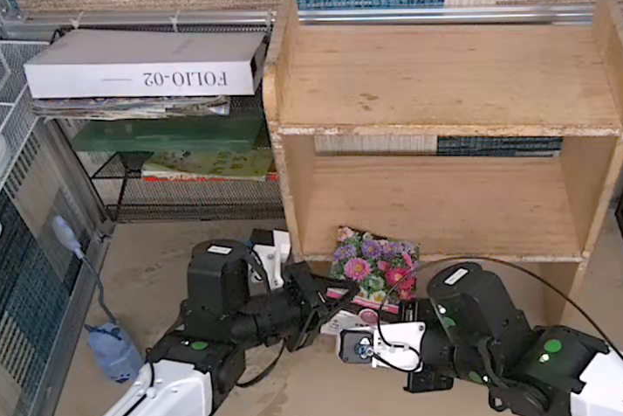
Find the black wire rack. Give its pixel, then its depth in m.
(208, 156), 1.039 m
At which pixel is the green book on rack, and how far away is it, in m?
(176, 143), 0.953 m
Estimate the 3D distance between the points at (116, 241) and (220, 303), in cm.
64.4
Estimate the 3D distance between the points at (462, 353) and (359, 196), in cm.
37.6
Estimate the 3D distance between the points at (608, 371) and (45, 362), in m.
0.92
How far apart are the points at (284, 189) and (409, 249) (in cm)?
19.1
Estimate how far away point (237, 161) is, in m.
1.03
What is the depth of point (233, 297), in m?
0.69
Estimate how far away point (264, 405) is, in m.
0.99
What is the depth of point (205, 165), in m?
1.01
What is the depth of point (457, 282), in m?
0.61
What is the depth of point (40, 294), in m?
1.08
